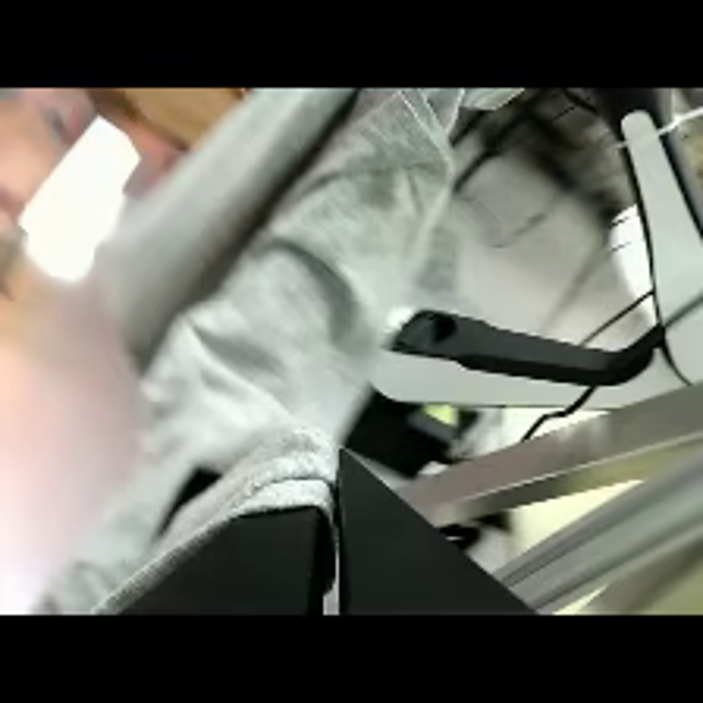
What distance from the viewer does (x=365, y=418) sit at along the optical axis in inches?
29.23

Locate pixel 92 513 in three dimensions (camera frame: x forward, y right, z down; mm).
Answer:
(623, -194, 124)

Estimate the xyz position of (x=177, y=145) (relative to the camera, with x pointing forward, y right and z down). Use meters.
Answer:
(0.913, -0.182, -0.264)

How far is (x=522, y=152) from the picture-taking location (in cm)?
352.6

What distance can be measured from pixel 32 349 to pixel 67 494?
0.143 meters

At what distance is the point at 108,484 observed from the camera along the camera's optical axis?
2.110ft

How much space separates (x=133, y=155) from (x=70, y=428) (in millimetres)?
374

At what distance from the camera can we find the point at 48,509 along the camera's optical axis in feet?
1.990

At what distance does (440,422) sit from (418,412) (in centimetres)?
2.5

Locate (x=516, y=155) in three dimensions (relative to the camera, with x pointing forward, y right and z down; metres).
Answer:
(3.471, 0.870, -0.960)

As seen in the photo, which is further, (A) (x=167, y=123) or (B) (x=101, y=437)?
(A) (x=167, y=123)

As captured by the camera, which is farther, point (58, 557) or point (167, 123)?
point (167, 123)

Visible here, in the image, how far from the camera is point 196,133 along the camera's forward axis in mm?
921

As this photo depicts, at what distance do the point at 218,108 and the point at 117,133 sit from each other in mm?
145

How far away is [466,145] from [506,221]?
0.402 m

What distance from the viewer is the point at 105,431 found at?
66.9 centimetres

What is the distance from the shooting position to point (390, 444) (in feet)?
2.491

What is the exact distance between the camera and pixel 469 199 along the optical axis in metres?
2.999

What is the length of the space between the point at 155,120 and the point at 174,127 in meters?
0.023

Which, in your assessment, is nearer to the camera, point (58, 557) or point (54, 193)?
point (58, 557)

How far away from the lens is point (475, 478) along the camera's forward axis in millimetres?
432
